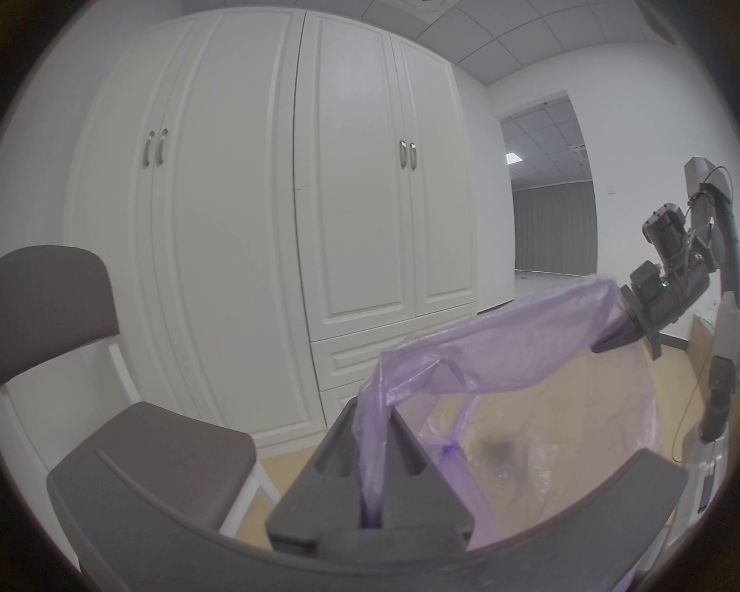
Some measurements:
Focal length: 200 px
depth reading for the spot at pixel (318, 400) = 24 in.
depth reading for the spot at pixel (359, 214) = 23 in.
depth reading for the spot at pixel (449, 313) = 33 in.
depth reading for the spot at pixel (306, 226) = 21 in.
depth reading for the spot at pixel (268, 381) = 21 in.
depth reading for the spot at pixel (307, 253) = 21 in.
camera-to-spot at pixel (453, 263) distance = 32 in.
